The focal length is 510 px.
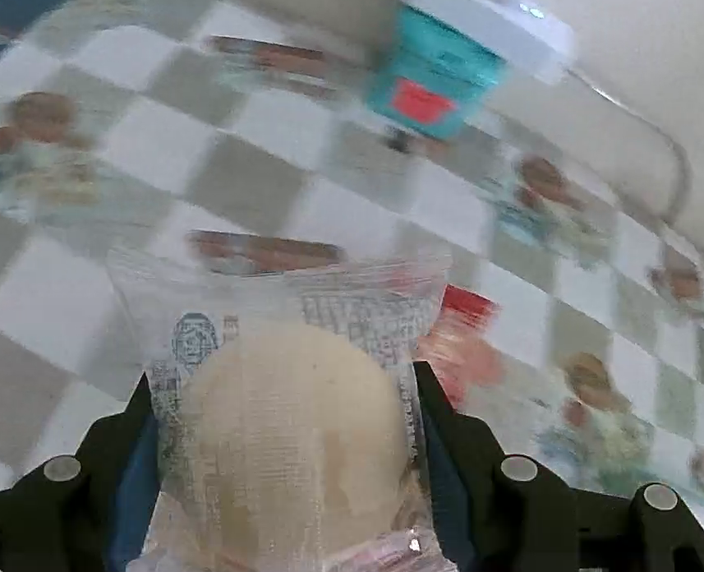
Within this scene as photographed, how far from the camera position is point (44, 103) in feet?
0.905

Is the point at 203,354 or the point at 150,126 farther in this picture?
the point at 150,126

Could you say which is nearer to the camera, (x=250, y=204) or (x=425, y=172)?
(x=250, y=204)

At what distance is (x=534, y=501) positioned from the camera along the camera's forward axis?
0.234 ft

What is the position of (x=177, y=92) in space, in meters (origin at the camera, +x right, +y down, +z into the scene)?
(-0.119, -0.134, 0.316)

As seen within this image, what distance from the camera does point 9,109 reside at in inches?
10.43

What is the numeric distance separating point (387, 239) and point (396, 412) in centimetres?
23.1

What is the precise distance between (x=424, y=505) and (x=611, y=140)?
419mm

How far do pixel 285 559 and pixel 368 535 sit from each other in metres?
0.017

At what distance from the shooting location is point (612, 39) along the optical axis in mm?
322

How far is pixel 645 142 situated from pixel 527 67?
0.179m

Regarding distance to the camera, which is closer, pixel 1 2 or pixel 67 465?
pixel 67 465

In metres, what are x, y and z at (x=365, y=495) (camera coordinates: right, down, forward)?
(0.004, 0.042, 0.096)

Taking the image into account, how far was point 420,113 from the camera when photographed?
1.172 feet

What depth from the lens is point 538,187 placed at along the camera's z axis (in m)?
0.401

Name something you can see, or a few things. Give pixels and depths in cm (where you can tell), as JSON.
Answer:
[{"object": "clear-wrapped pale round cake", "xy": [287, 444]}, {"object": "checkered tablecloth", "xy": [41, 204], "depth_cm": 25.3}]

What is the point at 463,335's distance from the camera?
0.273 metres

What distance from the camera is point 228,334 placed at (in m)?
0.103
